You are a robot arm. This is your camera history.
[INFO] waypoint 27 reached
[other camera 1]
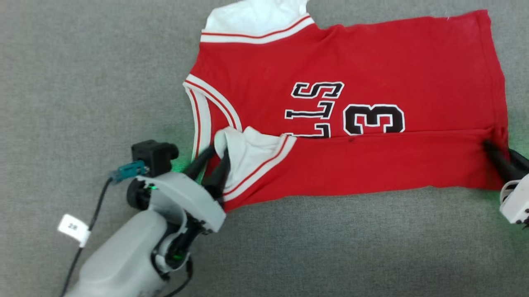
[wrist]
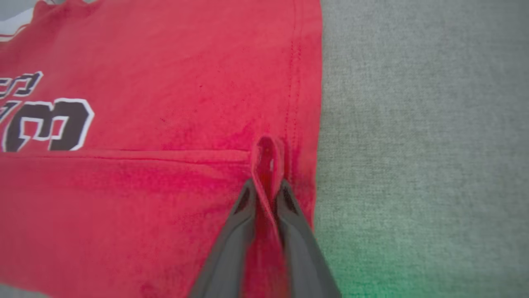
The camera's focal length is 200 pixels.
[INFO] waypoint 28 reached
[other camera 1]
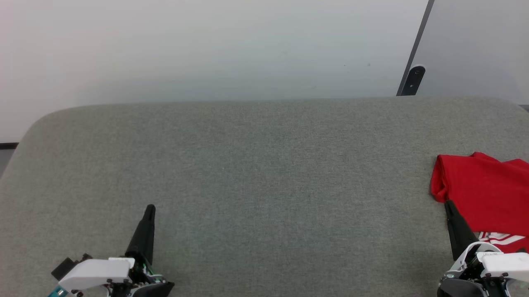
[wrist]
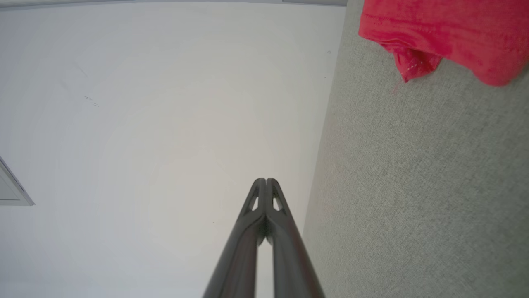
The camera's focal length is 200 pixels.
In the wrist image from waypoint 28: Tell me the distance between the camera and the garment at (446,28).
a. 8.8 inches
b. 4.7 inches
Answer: b. 4.7 inches
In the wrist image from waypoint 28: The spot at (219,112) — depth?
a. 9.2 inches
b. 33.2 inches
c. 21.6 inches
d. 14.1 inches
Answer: c. 21.6 inches
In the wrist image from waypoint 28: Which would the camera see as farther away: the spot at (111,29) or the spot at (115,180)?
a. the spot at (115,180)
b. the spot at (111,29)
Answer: a. the spot at (115,180)
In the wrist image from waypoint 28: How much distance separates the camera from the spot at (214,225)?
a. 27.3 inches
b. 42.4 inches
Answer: a. 27.3 inches
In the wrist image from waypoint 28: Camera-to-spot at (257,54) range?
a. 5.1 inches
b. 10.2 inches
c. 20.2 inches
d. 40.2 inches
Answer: c. 20.2 inches
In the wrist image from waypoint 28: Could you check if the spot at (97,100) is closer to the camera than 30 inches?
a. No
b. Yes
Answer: b. Yes
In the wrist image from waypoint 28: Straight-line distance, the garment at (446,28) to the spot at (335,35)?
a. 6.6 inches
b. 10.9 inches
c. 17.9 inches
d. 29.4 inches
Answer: c. 17.9 inches
